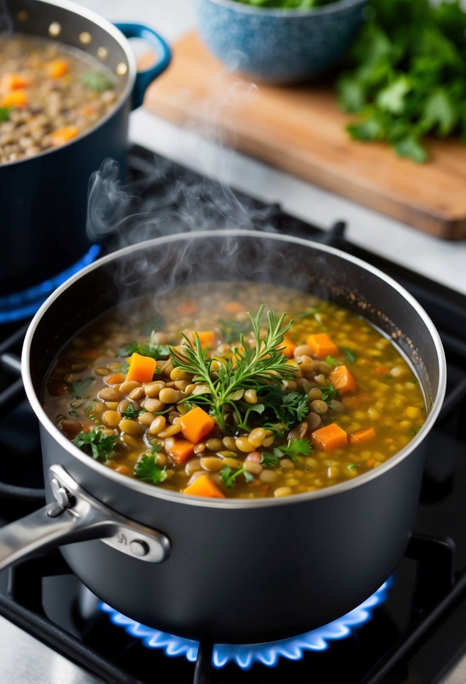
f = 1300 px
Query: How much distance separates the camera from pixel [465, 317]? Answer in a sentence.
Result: Looking through the camera, pixel [465, 317] is about 31.9 inches away.
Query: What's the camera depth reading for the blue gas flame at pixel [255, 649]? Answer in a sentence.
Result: The distance from the camera to the blue gas flame at pixel [255, 649] is 25.3 inches.
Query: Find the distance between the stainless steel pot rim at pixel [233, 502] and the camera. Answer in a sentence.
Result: From the viewpoint of this photo, the stainless steel pot rim at pixel [233, 502] is 21.7 inches away.
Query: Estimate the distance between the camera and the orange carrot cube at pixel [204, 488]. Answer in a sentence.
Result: The estimated depth of the orange carrot cube at pixel [204, 488] from the camera is 24.1 inches.
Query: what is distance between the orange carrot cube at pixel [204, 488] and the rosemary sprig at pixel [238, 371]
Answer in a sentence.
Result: The direct distance between the orange carrot cube at pixel [204, 488] and the rosemary sprig at pixel [238, 371] works out to 2.6 inches.
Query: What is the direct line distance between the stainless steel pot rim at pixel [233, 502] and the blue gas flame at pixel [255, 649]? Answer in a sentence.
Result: The real-world distance between the stainless steel pot rim at pixel [233, 502] and the blue gas flame at pixel [255, 649] is approximately 4.9 inches.
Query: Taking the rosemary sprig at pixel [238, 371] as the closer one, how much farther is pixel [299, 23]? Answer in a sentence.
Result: The range offset of pixel [299, 23] beyond the rosemary sprig at pixel [238, 371] is 12.5 inches.
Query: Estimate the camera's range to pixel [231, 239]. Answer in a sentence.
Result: From where the picture was taken, pixel [231, 239] is about 28.0 inches away.
